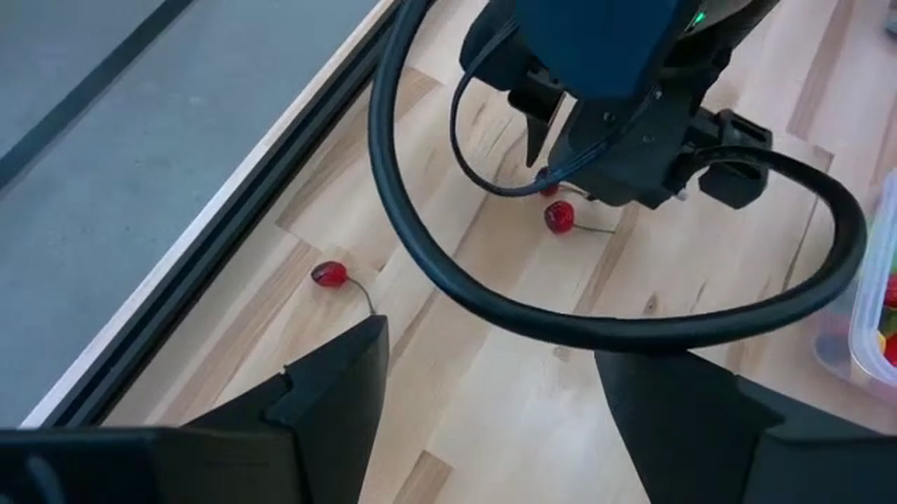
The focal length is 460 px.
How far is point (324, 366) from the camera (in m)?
0.08
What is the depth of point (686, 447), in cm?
7.2
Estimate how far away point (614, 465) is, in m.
0.29
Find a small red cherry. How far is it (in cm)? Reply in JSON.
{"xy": [328, 273], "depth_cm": 30.8}
